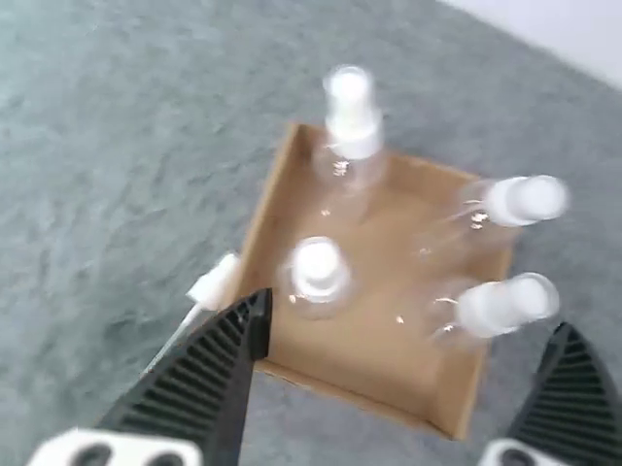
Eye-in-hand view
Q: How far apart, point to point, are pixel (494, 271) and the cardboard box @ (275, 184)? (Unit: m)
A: 0.171 m
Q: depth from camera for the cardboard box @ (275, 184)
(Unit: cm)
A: 33.0 cm
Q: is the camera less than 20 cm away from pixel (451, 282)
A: no
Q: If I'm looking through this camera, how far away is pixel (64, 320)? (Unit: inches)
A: 13.4 in
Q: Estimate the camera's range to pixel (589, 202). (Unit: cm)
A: 36.9 cm
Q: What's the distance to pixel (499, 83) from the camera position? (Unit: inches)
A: 15.6 in
